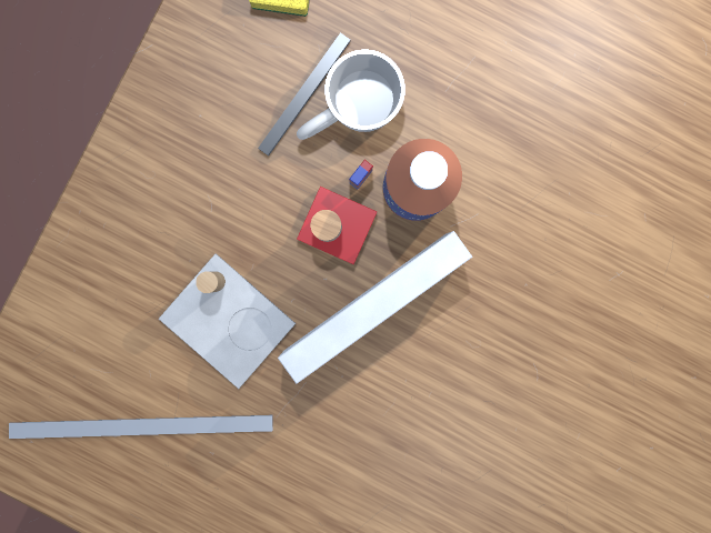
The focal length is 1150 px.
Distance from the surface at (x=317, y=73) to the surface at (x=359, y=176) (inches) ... 4.7
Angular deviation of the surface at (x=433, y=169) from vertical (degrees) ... 90
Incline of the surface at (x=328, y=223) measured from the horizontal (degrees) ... 0
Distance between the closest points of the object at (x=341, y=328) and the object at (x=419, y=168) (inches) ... 0.8
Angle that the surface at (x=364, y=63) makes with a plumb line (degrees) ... 5
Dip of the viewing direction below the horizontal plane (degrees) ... 90
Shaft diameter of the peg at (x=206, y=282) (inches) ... 0.8
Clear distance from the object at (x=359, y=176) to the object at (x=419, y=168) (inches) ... 0.5
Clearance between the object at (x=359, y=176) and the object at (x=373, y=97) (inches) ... 1.0
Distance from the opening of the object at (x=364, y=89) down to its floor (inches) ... 2.4
